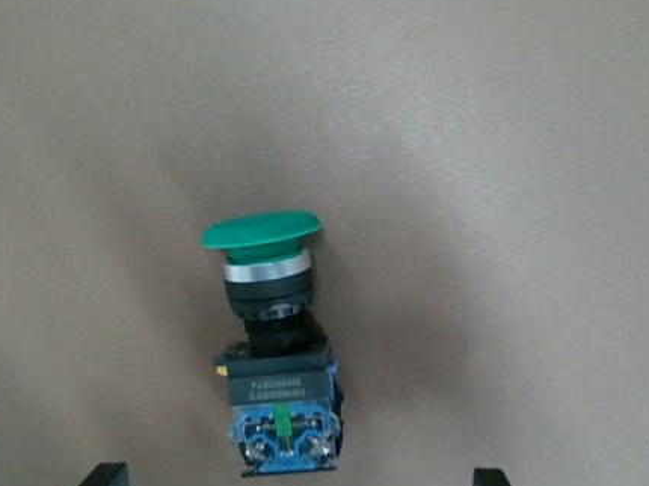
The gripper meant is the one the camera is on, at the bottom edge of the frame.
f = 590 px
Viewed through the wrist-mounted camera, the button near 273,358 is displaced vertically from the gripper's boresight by three centimetres up.
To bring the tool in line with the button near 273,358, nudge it left.
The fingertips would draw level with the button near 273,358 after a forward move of three centimetres.
